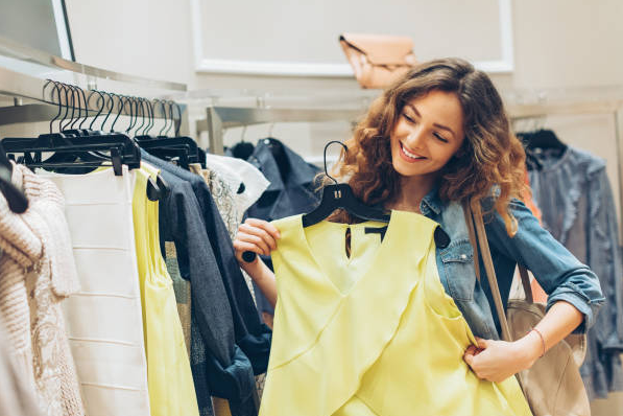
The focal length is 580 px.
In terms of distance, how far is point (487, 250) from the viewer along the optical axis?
1.23m

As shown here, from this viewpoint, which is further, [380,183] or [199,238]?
[380,183]

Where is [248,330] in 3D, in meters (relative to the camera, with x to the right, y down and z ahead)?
(-0.14, 0.27, 1.28)

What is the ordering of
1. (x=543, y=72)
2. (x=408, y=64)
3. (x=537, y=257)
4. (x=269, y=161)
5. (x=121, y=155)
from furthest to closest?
(x=543, y=72) → (x=408, y=64) → (x=269, y=161) → (x=537, y=257) → (x=121, y=155)

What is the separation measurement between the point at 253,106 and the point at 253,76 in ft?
0.61

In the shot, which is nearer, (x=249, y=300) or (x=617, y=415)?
(x=249, y=300)

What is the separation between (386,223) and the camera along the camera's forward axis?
1.21 meters

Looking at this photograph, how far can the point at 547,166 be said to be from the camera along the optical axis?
2311 mm

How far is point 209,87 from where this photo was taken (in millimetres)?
2400

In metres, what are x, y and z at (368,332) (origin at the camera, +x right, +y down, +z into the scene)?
(0.11, 0.24, 1.11)

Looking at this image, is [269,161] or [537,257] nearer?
[537,257]

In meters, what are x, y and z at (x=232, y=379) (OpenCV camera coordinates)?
(-0.16, 0.34, 1.14)

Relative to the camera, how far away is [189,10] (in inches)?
92.8

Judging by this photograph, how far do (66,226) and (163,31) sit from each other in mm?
1521

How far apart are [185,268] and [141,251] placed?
0.49ft

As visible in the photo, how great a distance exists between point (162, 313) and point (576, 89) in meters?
1.97

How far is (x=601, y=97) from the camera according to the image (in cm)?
241

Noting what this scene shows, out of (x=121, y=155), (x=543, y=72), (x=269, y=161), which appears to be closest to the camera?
(x=121, y=155)

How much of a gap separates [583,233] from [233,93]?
1424 mm

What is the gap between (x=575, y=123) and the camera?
284 cm

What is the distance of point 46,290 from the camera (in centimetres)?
89

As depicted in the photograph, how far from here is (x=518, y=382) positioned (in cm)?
128

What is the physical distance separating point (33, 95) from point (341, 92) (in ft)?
4.05
